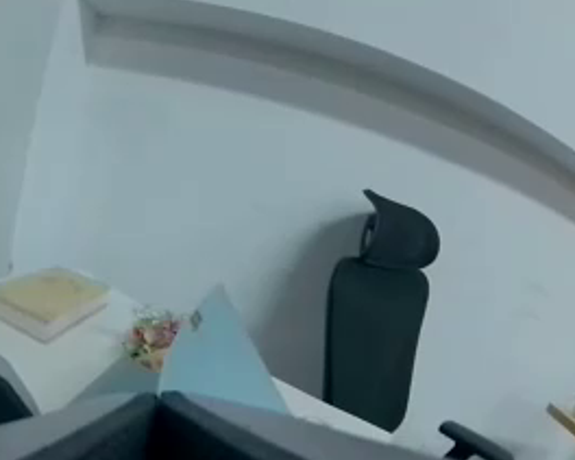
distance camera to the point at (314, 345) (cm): 104.1
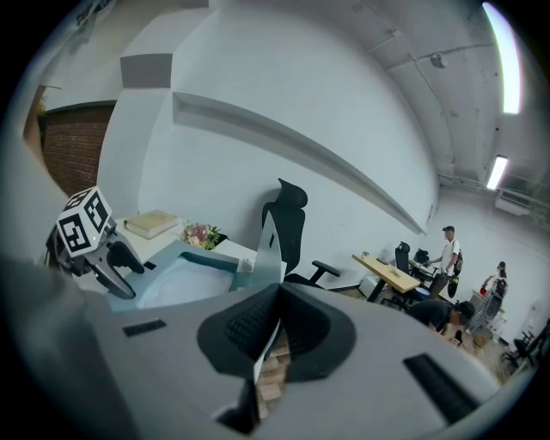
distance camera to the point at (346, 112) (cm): 81.6
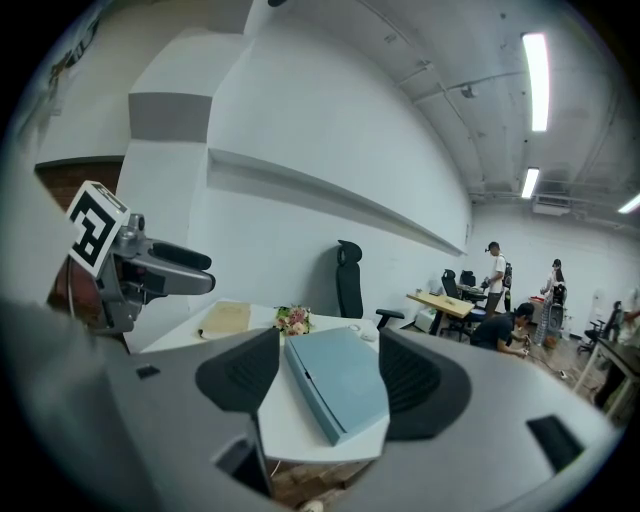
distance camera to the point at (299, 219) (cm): 95.0
